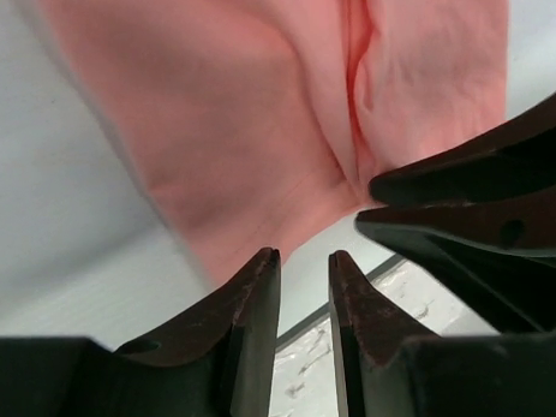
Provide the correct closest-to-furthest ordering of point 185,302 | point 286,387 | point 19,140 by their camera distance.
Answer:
point 19,140 → point 185,302 → point 286,387

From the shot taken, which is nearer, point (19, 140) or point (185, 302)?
point (19, 140)

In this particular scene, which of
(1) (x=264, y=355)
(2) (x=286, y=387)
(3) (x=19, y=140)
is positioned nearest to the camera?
(1) (x=264, y=355)

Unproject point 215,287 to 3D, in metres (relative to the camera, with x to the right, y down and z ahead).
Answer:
(-0.025, 0.033, 0.197)

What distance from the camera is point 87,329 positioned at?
17.4cm

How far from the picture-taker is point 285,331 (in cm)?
23.4

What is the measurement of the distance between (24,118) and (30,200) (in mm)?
25

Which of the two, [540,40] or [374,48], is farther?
[540,40]

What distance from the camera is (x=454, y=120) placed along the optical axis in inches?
9.42

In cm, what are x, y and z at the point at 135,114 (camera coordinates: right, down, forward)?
(-4.4, -2.9, 15.1)

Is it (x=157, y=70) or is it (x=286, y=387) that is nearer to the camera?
(x=157, y=70)

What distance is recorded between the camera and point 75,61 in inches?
5.48

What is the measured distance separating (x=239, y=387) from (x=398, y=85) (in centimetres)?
16.2

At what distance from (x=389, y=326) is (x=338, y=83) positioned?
110mm

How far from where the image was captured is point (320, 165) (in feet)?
0.651

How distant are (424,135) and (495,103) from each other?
0.054 metres

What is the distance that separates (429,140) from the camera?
0.233 metres

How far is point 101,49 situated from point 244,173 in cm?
6.5

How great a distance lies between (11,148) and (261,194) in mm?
85

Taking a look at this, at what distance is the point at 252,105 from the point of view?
0.171 meters

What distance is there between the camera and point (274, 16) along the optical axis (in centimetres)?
15.9

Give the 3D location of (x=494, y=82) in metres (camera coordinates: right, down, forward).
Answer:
(0.117, -0.068, 0.242)

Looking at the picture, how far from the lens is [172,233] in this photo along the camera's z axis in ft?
0.587
